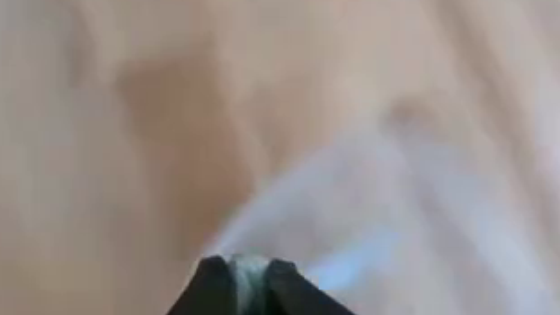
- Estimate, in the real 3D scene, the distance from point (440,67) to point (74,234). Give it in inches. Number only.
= 6.1
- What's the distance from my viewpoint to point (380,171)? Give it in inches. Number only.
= 8.8
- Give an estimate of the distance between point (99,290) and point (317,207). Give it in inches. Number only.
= 3.2
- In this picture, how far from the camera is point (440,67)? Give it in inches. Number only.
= 9.5
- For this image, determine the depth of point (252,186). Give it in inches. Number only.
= 8.1
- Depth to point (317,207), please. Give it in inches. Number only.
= 8.4
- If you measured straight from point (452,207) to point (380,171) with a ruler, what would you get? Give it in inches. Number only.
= 1.2
